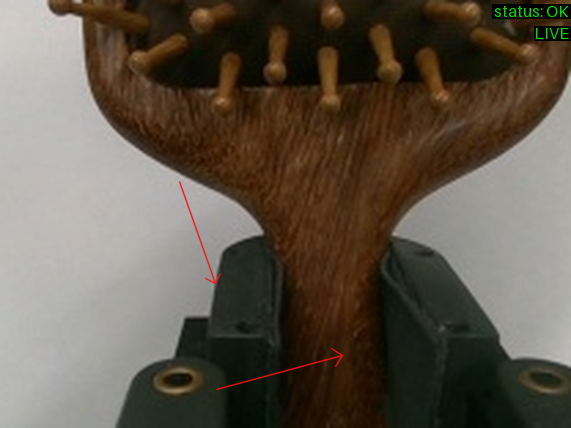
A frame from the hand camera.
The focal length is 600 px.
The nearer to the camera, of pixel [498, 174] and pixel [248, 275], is pixel [248, 275].
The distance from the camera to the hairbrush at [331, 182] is 9 centimeters.
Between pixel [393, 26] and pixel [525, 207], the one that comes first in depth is pixel [393, 26].
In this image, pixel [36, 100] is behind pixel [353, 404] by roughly 16 centimeters.
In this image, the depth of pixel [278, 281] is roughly 9 centimeters.
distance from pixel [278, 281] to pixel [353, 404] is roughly 2 centimeters
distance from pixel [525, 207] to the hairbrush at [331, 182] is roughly 13 centimeters
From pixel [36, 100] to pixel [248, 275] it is 20 centimeters.
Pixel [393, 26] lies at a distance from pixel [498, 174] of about 13 centimeters.
